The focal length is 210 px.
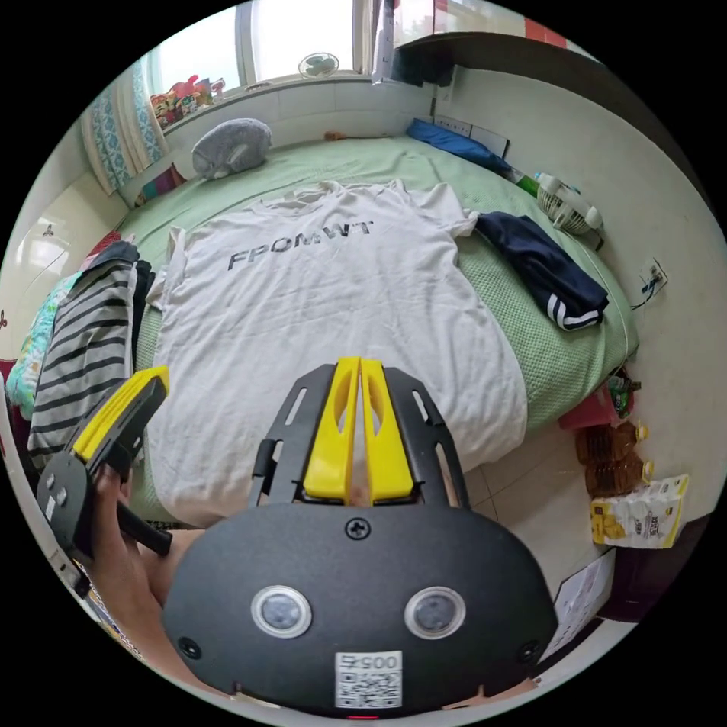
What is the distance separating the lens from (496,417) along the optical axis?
23.1 cm

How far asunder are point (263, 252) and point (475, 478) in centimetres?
87.1

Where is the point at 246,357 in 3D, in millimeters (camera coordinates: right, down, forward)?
(-155, -9, 260)

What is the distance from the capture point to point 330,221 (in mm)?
363

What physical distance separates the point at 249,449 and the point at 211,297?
262mm

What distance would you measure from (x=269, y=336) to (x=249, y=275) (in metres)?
0.14

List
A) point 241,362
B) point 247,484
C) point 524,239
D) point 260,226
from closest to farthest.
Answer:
point 247,484 < point 241,362 < point 524,239 < point 260,226

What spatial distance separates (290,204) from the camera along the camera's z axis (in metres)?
0.41

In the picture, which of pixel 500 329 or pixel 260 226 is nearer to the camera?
pixel 500 329

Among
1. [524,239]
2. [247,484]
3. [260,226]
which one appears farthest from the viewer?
[260,226]

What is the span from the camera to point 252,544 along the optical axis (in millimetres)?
38

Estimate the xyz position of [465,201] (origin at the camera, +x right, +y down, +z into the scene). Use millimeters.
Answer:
(268, -428, 431)

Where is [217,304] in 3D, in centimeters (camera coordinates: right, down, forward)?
(-24.0, -9.7, 29.5)

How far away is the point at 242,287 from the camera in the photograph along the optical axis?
0.31 metres

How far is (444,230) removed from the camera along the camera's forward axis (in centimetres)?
32.1

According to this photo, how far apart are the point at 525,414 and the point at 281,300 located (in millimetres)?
383

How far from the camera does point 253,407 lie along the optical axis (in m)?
0.23

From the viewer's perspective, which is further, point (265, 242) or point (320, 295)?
point (265, 242)

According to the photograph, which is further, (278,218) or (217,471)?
(278,218)

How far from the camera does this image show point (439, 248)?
318 mm

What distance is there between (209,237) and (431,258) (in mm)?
501

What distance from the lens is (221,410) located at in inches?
9.18

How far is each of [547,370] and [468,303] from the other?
0.16m
